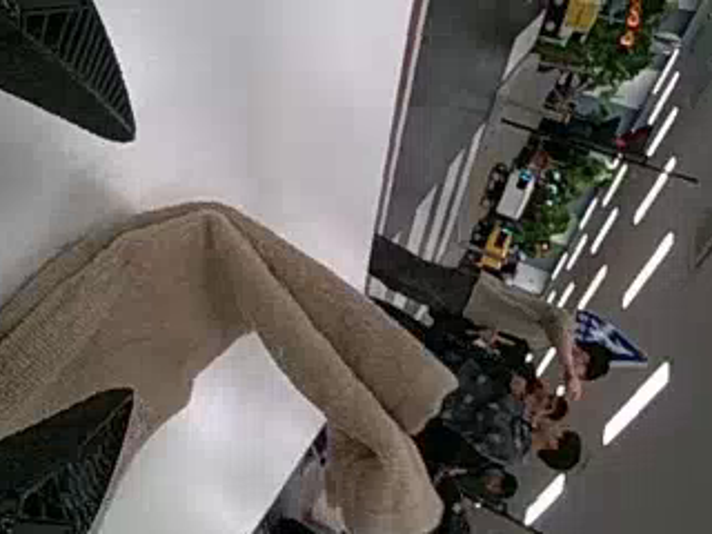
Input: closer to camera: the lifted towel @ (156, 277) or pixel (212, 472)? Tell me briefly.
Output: Closer: the lifted towel @ (156, 277)
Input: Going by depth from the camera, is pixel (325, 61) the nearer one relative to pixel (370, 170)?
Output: yep
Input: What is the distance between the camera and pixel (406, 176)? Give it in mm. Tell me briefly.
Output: 3968 mm.
